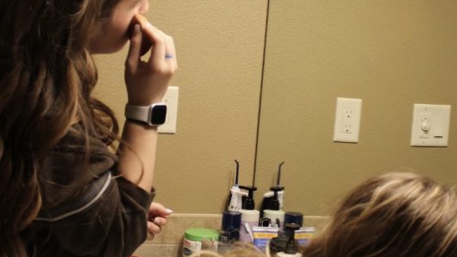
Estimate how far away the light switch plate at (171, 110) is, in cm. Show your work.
Endpoints: (172, 85), (166, 134)
True size ≈ 12.5 cm
Size in the image = sqrt((172 - 166)^2 + (134 - 85)^2) = 49 px
Focal length ≈ 780 px
Depth = focal length * true size / size in the image = 780 * 12.5 / 49 = 199.0 cm
